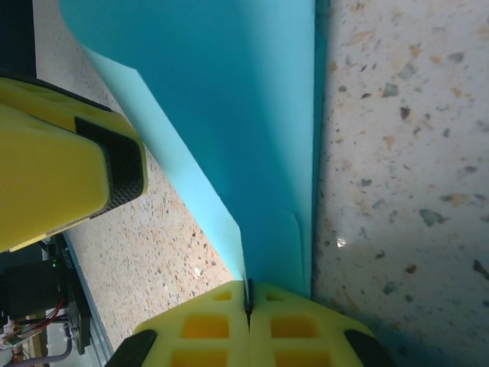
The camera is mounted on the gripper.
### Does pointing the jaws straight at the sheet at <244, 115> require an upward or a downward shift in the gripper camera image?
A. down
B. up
B

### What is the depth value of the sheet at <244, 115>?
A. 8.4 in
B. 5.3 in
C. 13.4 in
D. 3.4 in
D

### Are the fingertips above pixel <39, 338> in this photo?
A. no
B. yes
B

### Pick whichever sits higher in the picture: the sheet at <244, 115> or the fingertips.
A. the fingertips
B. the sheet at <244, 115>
B

